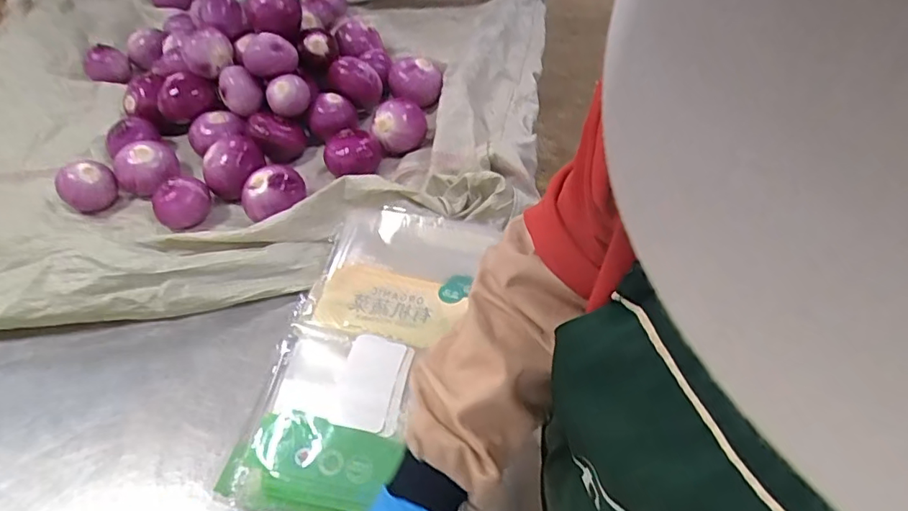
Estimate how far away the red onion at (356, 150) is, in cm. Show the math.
Opposite edges: (323, 153), (383, 153)
Real span ≈ 8.7 cm
Span in the image = 383 − 323 = 60 px
Focal length ≈ 550 px
Depth = focal length × real span / span in the image = 550 × 8.7 / 60 = 79.8 cm
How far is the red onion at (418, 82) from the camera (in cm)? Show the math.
Opposite edges: (388, 82), (442, 82)
Real span ≈ 9.3 cm
Span in the image = 442 − 388 = 54 px
Depth = focal length × real span / span in the image = 550 × 9.3 / 54 = 94.7 cm
